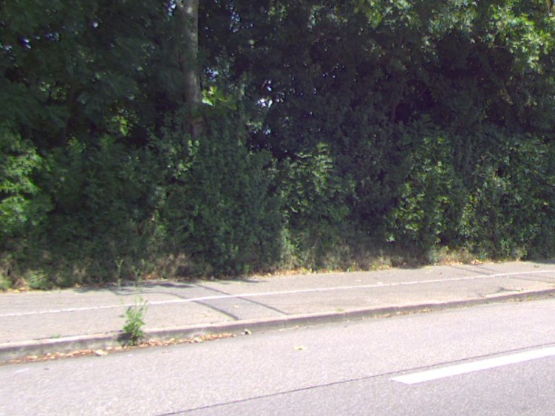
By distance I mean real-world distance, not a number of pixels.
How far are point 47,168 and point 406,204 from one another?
740 centimetres

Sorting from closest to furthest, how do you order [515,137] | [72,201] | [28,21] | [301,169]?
[28,21] < [72,201] < [301,169] < [515,137]

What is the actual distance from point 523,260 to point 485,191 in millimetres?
1974

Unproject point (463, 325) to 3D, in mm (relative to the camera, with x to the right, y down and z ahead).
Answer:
(2458, 1489, 9437)

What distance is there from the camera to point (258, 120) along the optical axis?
14.2 metres

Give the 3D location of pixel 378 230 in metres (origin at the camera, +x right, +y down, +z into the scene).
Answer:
(2.15, 0.45, 15.35)

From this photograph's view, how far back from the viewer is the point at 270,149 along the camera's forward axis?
50.4 ft

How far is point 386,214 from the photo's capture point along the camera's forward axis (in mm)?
15564

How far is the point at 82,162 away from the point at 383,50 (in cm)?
598

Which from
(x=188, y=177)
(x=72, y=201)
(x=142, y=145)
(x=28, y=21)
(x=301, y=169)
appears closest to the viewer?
(x=28, y=21)

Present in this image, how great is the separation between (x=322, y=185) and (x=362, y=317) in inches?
177

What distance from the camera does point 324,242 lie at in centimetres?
1464

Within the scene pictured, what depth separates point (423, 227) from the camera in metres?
16.1

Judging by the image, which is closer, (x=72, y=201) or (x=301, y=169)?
(x=72, y=201)

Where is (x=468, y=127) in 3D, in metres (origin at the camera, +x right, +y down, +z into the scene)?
(4.65, -1.88, 17.35)

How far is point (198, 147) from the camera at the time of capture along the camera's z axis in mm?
13339

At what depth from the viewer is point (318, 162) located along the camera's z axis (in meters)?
14.3

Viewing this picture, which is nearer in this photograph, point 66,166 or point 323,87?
point 66,166

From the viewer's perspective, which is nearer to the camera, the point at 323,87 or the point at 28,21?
the point at 28,21

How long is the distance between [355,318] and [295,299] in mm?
1072

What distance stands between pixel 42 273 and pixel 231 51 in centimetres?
620

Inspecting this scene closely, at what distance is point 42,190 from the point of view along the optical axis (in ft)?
39.0

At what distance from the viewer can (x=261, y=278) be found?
515 inches
